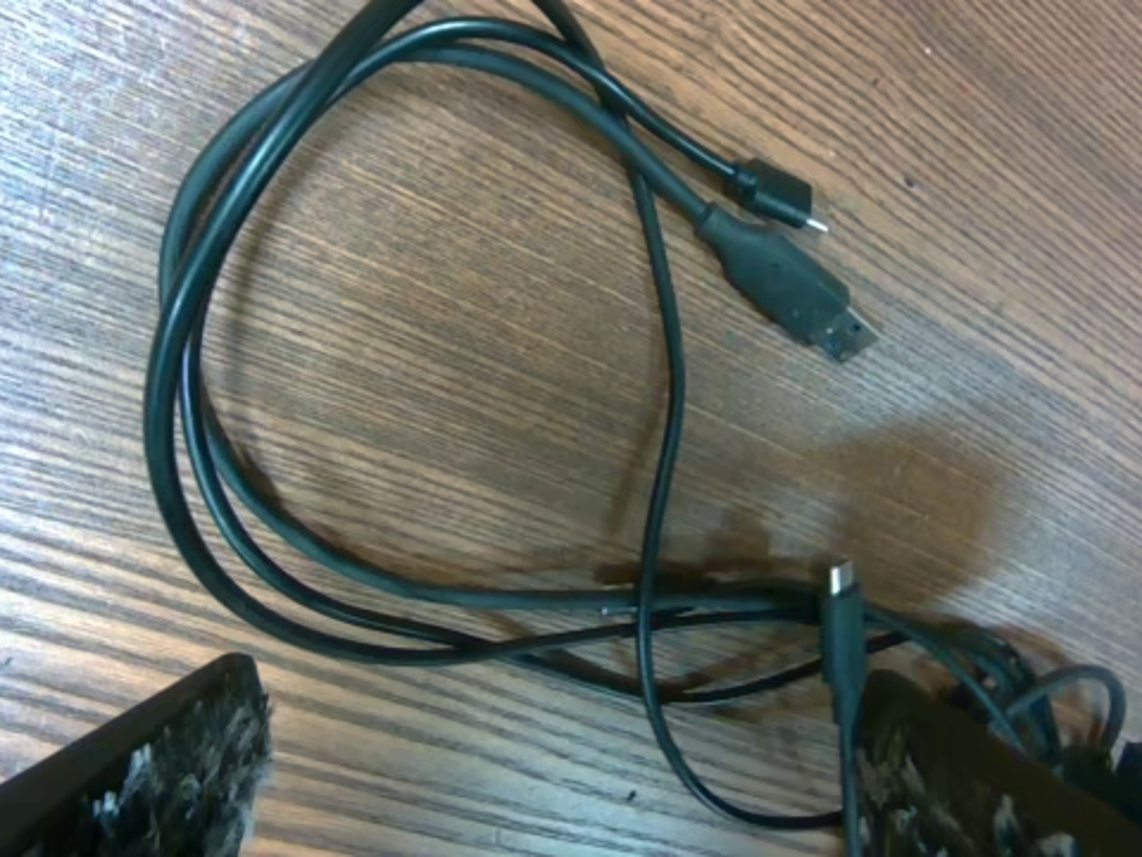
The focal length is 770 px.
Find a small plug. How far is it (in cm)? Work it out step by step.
Pixel: (776, 274)
Edges: (761, 311), (806, 255)
Span in pixels = √((806 - 761)² + (311 - 255)²) = 72 px
Real span ≈ 1.5 cm
Distance from the camera = focal length × real span / span in pixels = 770 × 1.5 / 72 = 16.0 cm
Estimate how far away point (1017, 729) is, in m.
0.228
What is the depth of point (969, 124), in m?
0.183
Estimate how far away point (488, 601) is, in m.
0.171
